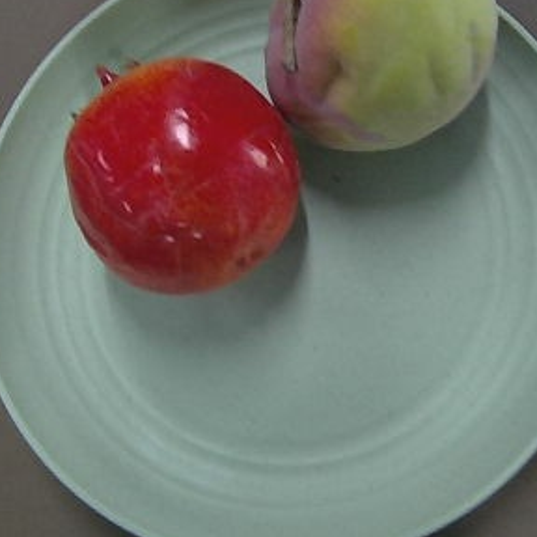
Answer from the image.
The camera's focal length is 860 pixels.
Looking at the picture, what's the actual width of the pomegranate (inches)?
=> 3 inches
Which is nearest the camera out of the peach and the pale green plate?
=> the peach
